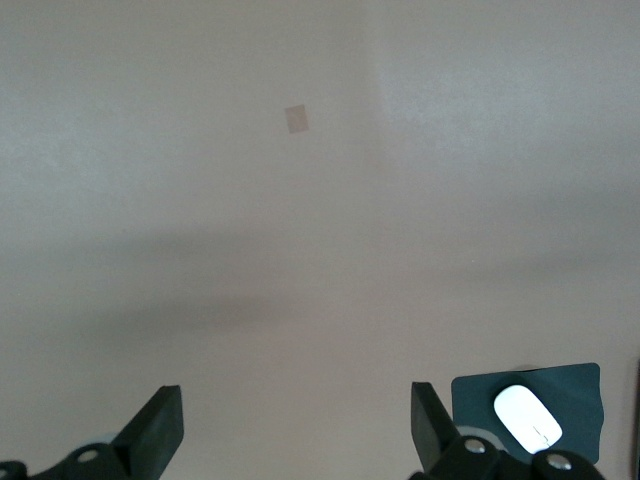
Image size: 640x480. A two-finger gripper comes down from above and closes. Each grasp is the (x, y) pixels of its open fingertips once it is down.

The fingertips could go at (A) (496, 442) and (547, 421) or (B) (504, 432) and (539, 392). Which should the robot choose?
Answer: B

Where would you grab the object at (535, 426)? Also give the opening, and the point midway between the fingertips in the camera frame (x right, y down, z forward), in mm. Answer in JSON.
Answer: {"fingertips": [[499, 430], [546, 397]], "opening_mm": 78, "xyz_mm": [275, 234, 529]}

